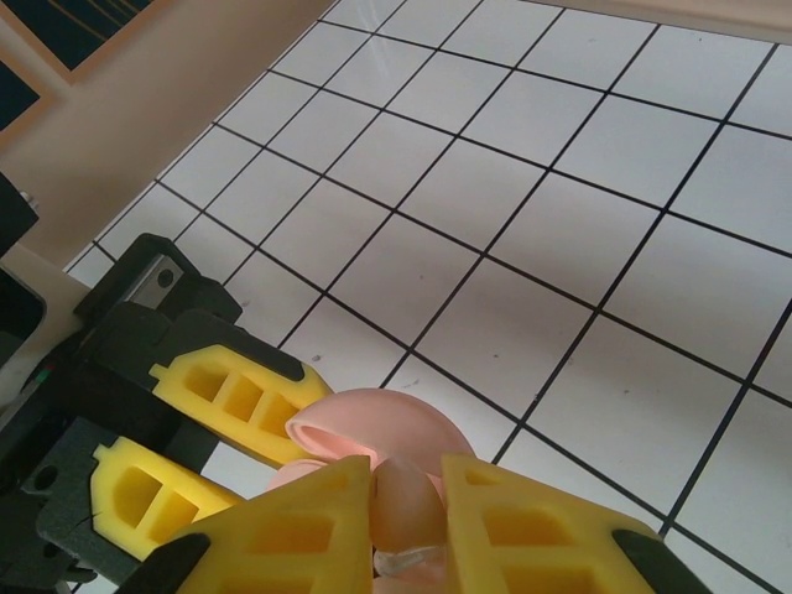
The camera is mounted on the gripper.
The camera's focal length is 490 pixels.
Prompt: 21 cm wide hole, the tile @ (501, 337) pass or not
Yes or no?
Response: Yes.

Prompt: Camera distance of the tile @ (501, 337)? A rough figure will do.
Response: It's about 36 cm away.

